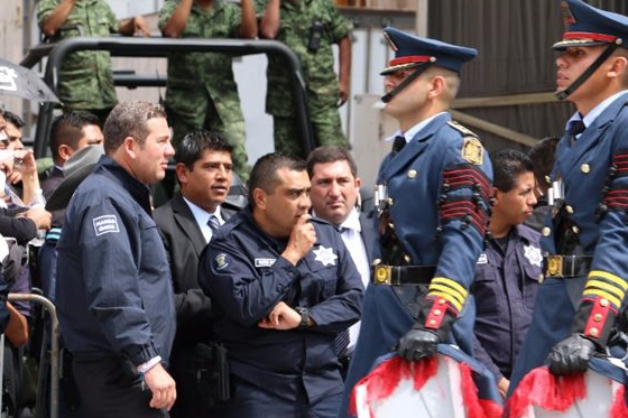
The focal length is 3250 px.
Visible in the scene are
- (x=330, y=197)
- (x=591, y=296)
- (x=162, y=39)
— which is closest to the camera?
(x=591, y=296)

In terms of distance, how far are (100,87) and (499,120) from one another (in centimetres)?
308

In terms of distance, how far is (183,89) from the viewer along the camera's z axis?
67.4 feet

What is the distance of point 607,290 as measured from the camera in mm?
11036

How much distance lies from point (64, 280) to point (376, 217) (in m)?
1.43

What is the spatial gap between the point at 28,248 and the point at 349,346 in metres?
2.19

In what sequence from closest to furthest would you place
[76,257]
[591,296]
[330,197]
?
[591,296] < [76,257] < [330,197]

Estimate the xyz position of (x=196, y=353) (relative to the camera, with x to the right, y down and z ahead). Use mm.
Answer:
(-503, 621, 13962)

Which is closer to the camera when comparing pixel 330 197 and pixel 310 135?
pixel 330 197

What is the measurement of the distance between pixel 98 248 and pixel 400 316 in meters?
1.42

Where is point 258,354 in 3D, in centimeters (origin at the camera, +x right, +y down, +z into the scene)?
(-24, 62, 1386)

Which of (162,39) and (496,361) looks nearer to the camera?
(496,361)

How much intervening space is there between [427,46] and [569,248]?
4.06 feet

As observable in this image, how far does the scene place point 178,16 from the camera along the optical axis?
20363 millimetres

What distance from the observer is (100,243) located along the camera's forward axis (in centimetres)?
1284

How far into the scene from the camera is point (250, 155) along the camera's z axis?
75.1ft

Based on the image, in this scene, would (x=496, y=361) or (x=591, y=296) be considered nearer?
(x=591, y=296)

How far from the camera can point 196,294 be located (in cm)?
1424

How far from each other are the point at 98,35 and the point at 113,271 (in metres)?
8.21

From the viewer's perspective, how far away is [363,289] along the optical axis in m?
14.6

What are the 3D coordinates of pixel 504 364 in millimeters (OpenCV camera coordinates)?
(858, 704, 14667)

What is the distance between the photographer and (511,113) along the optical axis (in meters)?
21.9

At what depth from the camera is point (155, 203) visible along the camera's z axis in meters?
19.5
